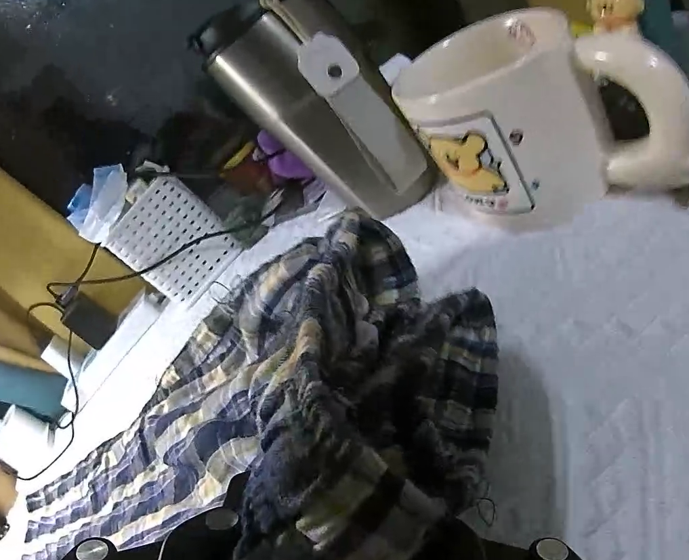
Q1. What's the spatial distance between the pants at [161, 444] and the steel tumbler at [310, 99]? [cm]
A1. 20.5

Q2. Between point [94, 340] and the steel tumbler at [310, 99], which is nearer the lens?
A2. steel tumbler at [310, 99]

Q3. Which sits further from the lens, the pants at [161, 444] or point [537, 347]?
A3. pants at [161, 444]

Q4. Between point [123, 120] and point [183, 260], what's the distance? [cm]
A4. 20.3

Q5. Which is closer to the camera if you compare point [475, 255] and point [513, 382]?
A5. point [513, 382]

Q6. Please report the distance between the lens and point [531, 525]. [cm]
A6. 10.3

Q7. How far back from the lens is point [183, 260]? [cm]
A7. 38.4

Q8. What depth would a depth sensor at the camera report for point [123, 120]? [cm]
A8. 41.9

